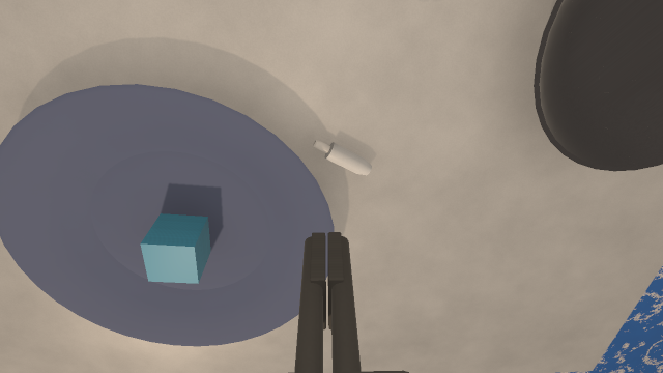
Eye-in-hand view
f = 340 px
Please tell me the depth of the bowl near <603, 82> as seen from the camera. Report lengths in mm. Tell me briefly.

Roughly 210 mm from the viewpoint.

how far away is the plug near <344, 158> from the camera in this shot
Report lengths in mm. Tell me briefly.

219 mm from the camera.

What depth does the camera see the cube near <176, 249> at, in mm? Tell me briefly.

218 mm or so.

Length of the straight line joining the spot at <376, 279> and the bowl near <603, 82>, in mm? Tell me briefly.

The distance is about 211 mm.

Estimate the distance from the camera to the spot at <54, 55>. Report lengths in mm. Tell me briefly.

Close to 190 mm.

Estimate the camera's range to the plate near <139, 172>. Report lengths in mm. Tell me briefly.

Its depth is about 225 mm.

Please tell me the depth of the spot at <23, 210> as seen from the camera. Report lengths in mm. Tell me briefly.

Close to 220 mm.

distance from camera to the spot at <393, 65>, in mm? Tell me briefly.

Somewhere near 202 mm.

